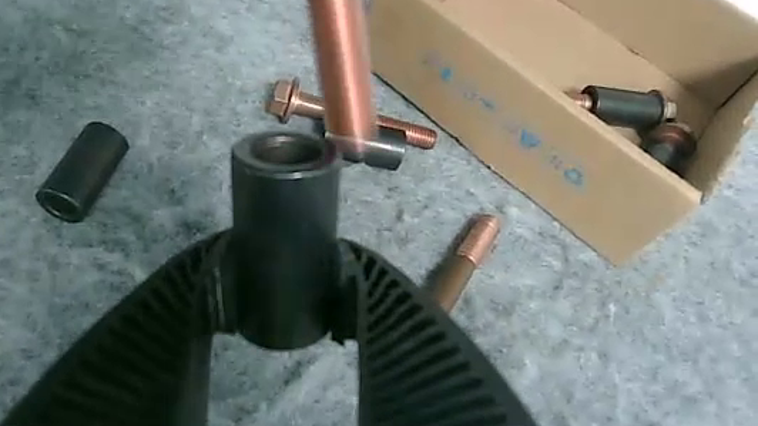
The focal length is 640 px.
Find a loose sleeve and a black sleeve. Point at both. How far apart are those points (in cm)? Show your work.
Loose sleeve: at (83, 171), depth ~ 22.5 cm
Black sleeve: at (281, 234), depth ~ 10.8 cm
Gap in the image plane ~ 7.6 cm
Depth gap = 22.5 - 10.8 = 11.7 cm
Distance = sqrt(gap in the image plane**2 + depth gap**2) = sqrt(7.6**2 + 11.7**2) = 14.0 cm
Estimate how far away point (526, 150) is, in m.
0.265
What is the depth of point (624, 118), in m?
0.309
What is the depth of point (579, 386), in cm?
22.6
